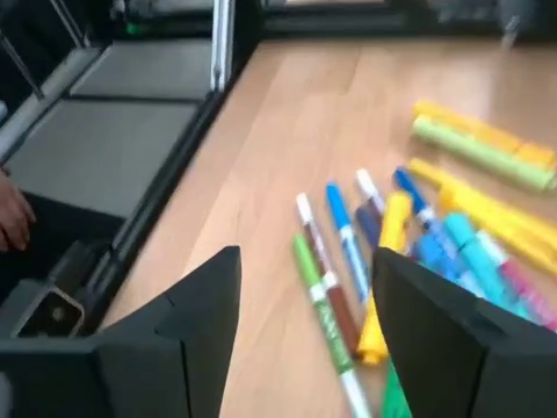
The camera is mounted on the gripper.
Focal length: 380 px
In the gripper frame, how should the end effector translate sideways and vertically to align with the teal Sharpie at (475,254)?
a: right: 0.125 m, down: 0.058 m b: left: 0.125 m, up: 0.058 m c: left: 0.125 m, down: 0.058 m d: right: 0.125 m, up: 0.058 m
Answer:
a
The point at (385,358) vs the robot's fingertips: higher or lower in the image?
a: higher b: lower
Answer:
b
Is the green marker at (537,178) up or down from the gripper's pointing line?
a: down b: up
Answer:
a
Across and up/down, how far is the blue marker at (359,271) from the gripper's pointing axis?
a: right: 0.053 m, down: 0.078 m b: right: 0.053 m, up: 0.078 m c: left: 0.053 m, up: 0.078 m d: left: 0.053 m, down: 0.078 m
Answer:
a
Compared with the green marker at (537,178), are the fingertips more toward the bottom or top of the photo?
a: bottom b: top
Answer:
a
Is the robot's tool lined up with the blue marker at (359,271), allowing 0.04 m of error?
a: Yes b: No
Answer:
b
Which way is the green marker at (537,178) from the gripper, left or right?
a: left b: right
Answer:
b
